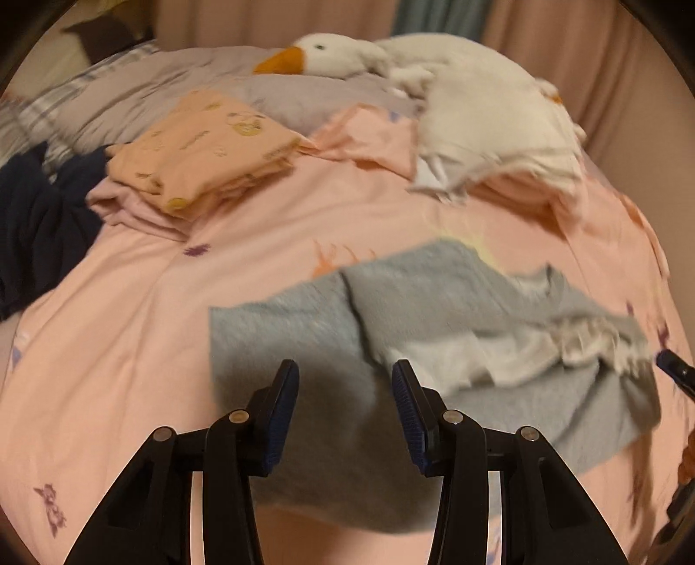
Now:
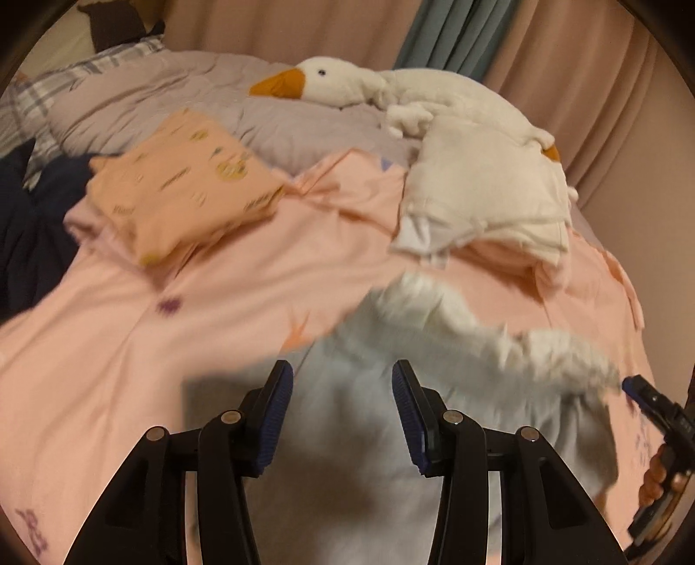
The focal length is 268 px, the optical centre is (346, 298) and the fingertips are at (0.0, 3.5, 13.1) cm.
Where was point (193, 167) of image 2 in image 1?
[211, 130]
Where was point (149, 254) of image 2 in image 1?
[176, 198]
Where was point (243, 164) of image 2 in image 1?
[259, 122]
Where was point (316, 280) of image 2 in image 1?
[339, 217]
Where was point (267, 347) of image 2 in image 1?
[296, 277]
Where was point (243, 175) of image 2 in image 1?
[260, 130]
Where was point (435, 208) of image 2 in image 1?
[446, 148]
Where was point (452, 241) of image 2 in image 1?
[467, 177]
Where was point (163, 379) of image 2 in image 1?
[193, 316]
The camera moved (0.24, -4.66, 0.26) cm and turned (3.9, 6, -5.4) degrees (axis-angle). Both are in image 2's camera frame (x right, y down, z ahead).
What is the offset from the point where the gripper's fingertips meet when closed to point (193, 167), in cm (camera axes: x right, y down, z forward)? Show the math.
In image 1: (211, 130)
Lens distortion: too large to triangulate
Depth: about 19.8 cm
Right of the camera: about -14.2 cm
Down from the camera: about -12.1 cm
From the fingertips = (right, down, depth) - fingertips = (-14.2, -12.1, 19.8) - (0.0, 3.5, 13.1) = (-14.2, -15.6, 6.7) cm
Between the fingers? no
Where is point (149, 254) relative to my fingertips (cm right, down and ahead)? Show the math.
In image 1: (176, 198)
Lens distortion: too large to triangulate
Depth: about 15.6 cm
Right of the camera: about -14.4 cm
Down from the camera: about -3.3 cm
From the fingertips = (right, down, depth) - fingertips = (-14.4, -3.3, 15.6) - (0.0, 3.5, 13.1) = (-14.4, -6.8, 2.5) cm
Between the fingers? no
